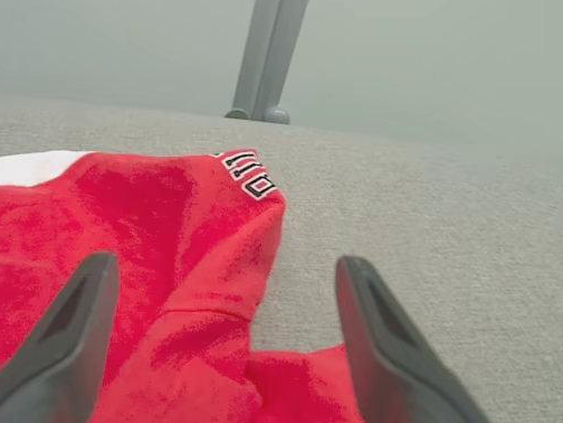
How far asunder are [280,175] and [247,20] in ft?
1.31

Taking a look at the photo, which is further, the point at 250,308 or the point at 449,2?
the point at 449,2

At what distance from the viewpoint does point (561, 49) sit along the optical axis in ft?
2.86

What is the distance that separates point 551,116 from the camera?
94.6 centimetres

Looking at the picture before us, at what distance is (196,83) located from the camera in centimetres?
74.0

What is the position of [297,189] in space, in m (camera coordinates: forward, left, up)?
(0.365, -0.010, 0.014)

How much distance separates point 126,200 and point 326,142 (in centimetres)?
23.5

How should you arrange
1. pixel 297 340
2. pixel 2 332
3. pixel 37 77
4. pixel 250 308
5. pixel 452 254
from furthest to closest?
1. pixel 37 77
2. pixel 452 254
3. pixel 297 340
4. pixel 250 308
5. pixel 2 332

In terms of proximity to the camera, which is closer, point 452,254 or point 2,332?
point 2,332

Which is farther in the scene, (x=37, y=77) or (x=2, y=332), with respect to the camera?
(x=37, y=77)

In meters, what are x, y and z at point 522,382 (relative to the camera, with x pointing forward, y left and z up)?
(0.275, -0.115, -0.082)

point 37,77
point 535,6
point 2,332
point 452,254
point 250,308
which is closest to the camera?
point 2,332

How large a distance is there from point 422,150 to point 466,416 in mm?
439

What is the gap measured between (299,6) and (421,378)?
710 millimetres

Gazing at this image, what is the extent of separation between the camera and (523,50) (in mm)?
856

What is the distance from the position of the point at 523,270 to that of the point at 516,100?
0.63 metres

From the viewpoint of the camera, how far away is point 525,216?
42.3cm

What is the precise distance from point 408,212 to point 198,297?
21.9 cm

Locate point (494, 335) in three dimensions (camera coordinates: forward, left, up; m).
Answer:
(0.297, -0.110, -0.065)

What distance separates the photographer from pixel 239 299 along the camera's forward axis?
201 mm

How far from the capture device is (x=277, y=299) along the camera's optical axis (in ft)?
0.89

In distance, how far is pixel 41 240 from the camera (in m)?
0.22

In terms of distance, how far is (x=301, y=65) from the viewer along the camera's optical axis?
783 mm
